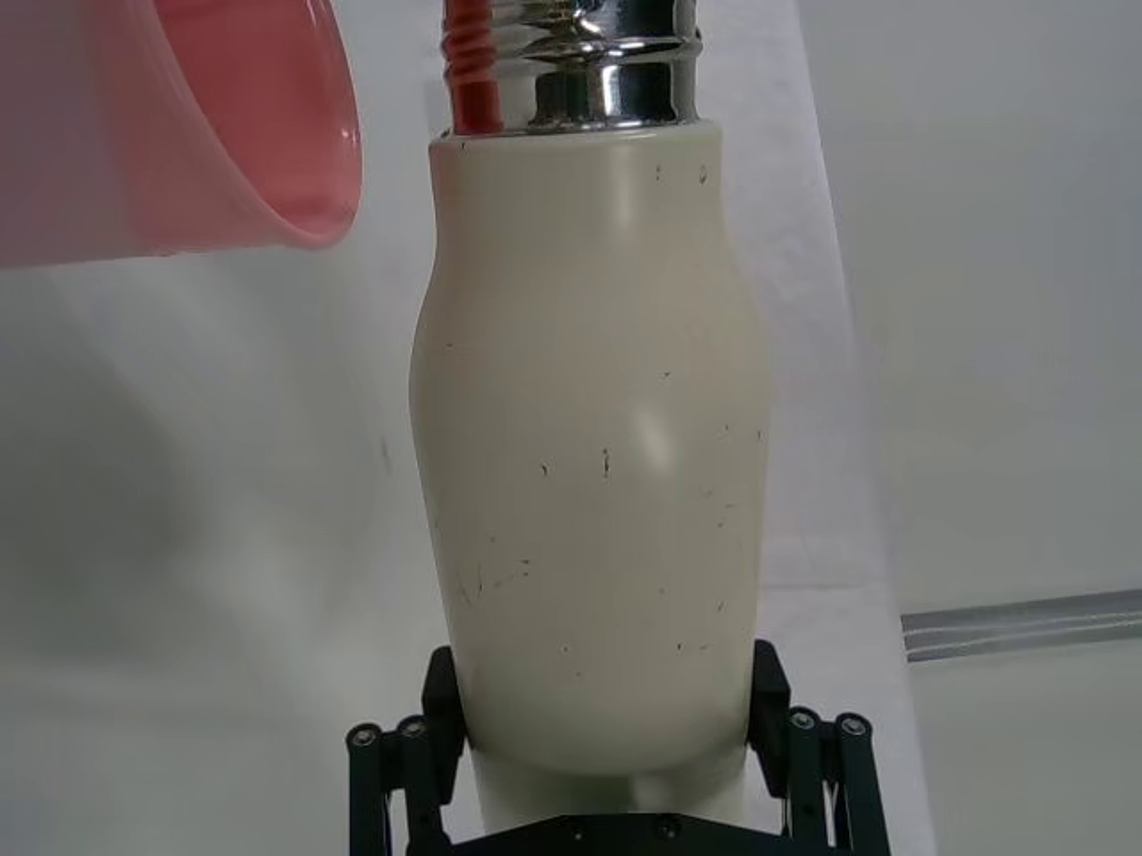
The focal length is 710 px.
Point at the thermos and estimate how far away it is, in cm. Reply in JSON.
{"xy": [598, 464], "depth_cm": 11.7}
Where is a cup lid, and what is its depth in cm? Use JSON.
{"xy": [170, 125], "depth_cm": 8.7}
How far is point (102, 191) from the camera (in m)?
0.10
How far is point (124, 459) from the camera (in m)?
0.17
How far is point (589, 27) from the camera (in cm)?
9.9
